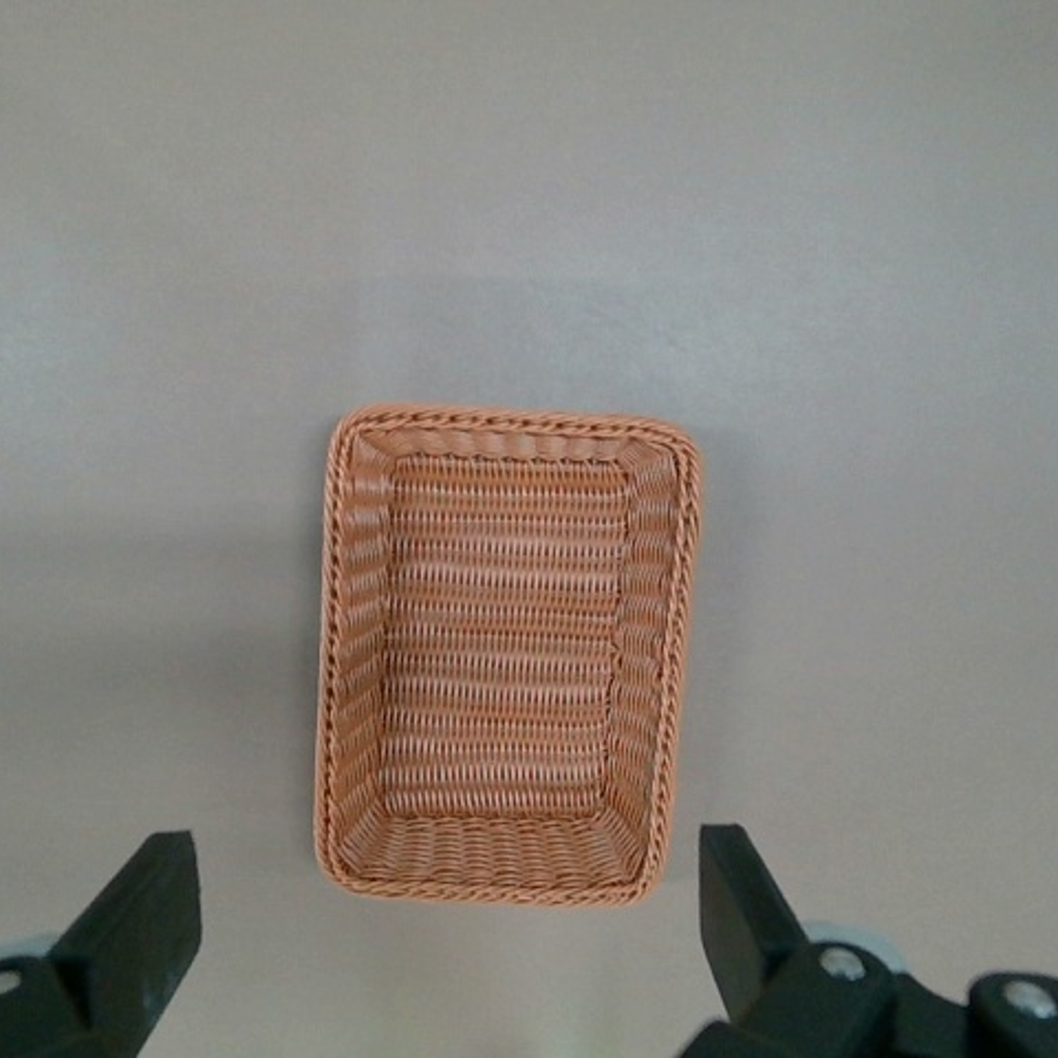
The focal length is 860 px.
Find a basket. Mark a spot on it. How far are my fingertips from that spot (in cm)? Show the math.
Where the fingertips would meet: pixel (449, 843), depth ≈ 16.4 cm
Basket: pixel (512, 549), depth ≈ 61.5 cm
Forward = object depth − fingertip depth = 61.5 − 16.4 = 45.1 cm
Right of the fingertips ≈ 1.5 cm
Down from the fingertips ≈ -4.7 cm
Distance = √(forward² + right² + down²) = √(45.1² + 1.5² + (-4.7)²) = 45.4 cm
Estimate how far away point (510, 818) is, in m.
0.649
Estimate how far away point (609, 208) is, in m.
0.584
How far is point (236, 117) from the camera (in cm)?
57.5
